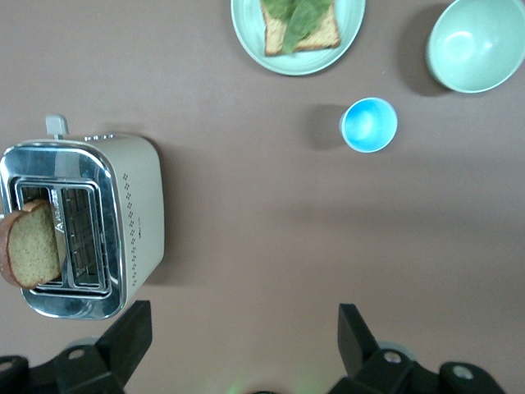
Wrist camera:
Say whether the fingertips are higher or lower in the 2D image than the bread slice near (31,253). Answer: The fingertips are lower in the 2D image.
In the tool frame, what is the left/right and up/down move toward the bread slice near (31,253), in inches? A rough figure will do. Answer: Move the gripper 11 in left and 1 in down.
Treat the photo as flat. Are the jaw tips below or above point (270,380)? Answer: In the photo, the jaw tips are above point (270,380).
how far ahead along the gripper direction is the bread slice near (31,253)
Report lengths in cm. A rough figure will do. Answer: Still 23 cm.
